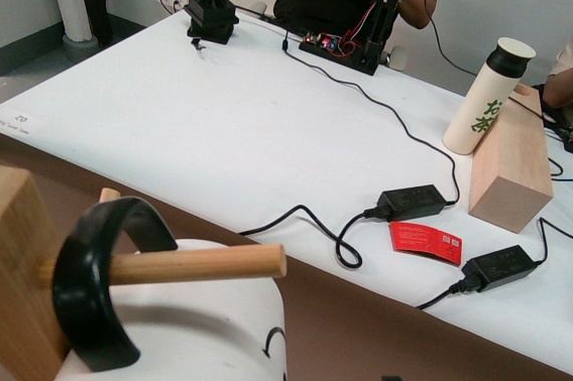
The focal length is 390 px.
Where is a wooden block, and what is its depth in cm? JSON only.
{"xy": [512, 189], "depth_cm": 62.1}
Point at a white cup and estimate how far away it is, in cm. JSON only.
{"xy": [210, 366], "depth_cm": 12.3}
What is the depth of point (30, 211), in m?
0.111
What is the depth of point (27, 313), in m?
0.121
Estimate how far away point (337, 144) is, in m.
0.735
